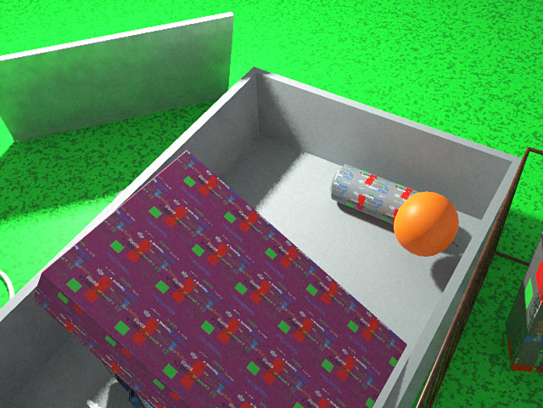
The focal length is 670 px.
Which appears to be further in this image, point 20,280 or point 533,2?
point 533,2

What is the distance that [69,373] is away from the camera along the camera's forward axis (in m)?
0.780

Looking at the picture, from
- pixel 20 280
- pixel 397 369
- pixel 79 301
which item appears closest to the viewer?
pixel 79 301

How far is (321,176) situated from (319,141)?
52 mm

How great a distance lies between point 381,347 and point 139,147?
56.0cm

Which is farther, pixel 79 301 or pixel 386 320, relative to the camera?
pixel 386 320

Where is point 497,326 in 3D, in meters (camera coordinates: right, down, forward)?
(0.273, 0.148, 0.812)

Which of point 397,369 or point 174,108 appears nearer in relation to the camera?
point 397,369

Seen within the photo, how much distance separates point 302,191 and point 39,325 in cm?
40.5

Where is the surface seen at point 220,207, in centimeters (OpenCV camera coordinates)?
(-4.9, 0.4, 64.8)

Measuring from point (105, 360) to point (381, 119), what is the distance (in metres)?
0.504

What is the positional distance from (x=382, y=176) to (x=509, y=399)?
1.172 ft

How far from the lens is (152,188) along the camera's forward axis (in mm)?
627

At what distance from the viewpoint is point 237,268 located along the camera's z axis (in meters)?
0.621

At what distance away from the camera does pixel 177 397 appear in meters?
0.539

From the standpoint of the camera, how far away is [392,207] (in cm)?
88.9

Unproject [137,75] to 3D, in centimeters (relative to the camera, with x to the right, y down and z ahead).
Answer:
(-19.7, -18.9, 99.1)

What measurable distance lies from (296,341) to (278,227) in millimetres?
332

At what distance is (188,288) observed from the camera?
23.20 inches

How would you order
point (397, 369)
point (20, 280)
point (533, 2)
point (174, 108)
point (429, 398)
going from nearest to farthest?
point (429, 398)
point (397, 369)
point (20, 280)
point (174, 108)
point (533, 2)

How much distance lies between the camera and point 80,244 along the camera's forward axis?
1.862 feet

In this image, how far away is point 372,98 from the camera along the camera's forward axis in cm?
112.0

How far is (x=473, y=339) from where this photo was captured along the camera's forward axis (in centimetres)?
80.1
